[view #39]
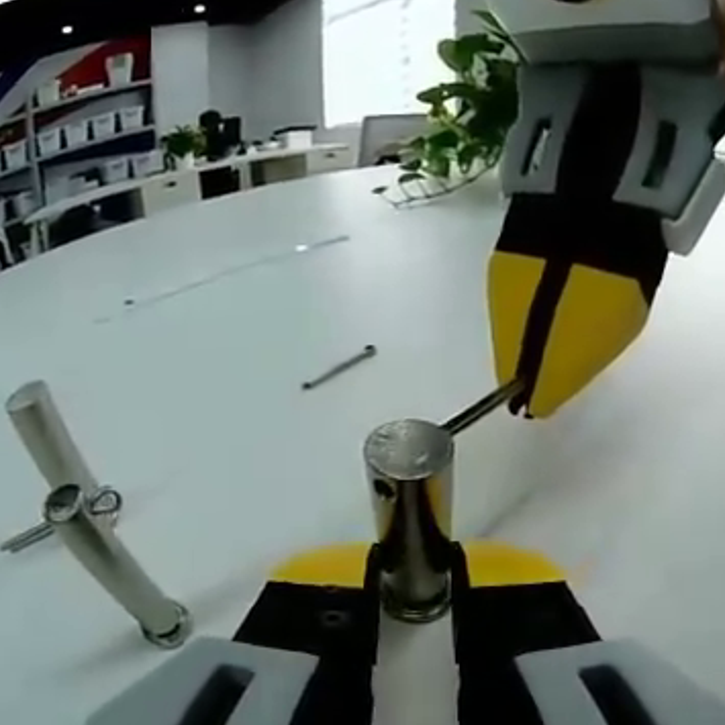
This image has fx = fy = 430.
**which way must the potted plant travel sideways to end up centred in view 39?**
left

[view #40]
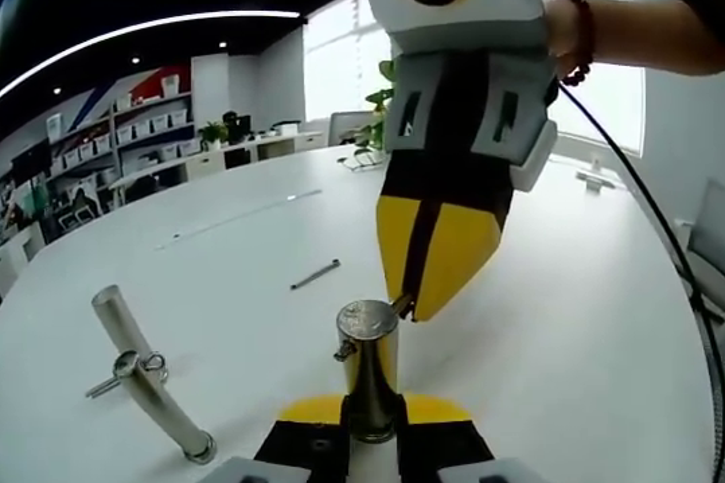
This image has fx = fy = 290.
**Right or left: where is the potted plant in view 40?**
left

